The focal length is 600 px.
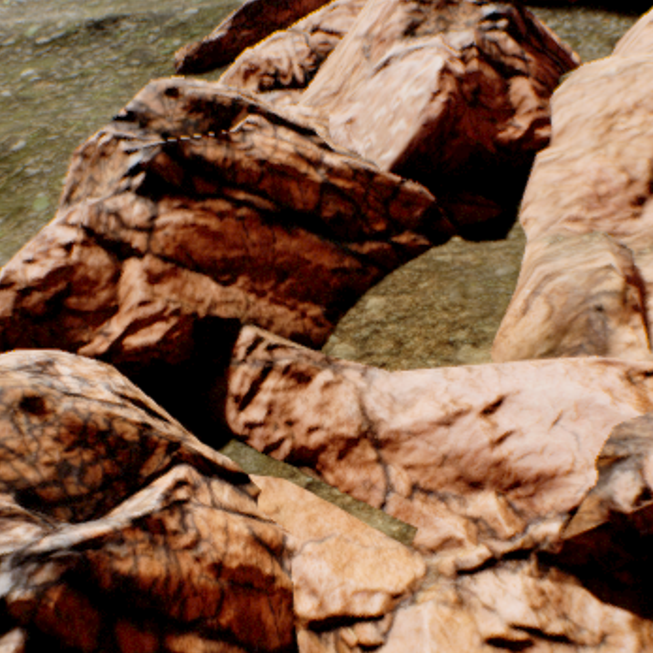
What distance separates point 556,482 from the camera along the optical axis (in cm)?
1340

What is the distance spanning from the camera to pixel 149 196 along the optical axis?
68.2ft

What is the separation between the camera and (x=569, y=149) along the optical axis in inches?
996

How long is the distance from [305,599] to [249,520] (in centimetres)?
227

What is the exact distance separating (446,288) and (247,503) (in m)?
10.7

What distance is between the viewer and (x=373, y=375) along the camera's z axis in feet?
58.9

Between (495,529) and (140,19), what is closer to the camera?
(495,529)

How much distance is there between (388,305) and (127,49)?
4032cm

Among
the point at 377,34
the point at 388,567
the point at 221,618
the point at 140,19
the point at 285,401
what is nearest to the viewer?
the point at 221,618

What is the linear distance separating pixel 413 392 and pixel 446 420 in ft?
5.47

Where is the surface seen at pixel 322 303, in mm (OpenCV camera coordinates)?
(-191, -649, 21386)

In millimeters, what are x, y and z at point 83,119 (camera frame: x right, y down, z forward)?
(-15718, -12989, 40039)

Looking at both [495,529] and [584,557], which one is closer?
[584,557]

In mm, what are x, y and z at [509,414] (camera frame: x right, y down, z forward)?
(4436, 2261, 15024)

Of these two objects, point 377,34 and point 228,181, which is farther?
point 377,34

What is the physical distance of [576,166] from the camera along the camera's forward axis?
79.6 ft

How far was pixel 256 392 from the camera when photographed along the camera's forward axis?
59.3 feet

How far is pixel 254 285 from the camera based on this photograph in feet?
67.4

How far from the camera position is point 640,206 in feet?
74.2

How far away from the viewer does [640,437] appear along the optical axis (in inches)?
511

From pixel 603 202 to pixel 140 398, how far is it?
17.4 metres

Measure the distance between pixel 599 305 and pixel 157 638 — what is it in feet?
44.2

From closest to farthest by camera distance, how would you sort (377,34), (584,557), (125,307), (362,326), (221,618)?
(221,618) → (584,557) → (125,307) → (362,326) → (377,34)
